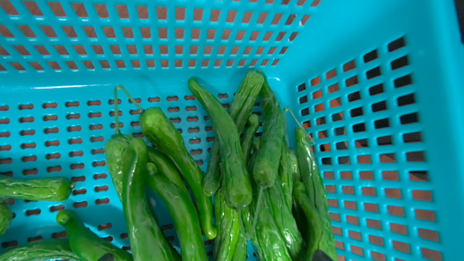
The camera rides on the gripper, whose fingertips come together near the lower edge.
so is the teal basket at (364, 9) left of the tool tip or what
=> no
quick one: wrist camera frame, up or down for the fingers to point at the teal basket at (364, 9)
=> up
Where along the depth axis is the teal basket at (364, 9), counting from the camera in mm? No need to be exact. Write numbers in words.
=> one hundred twenty-three millimetres
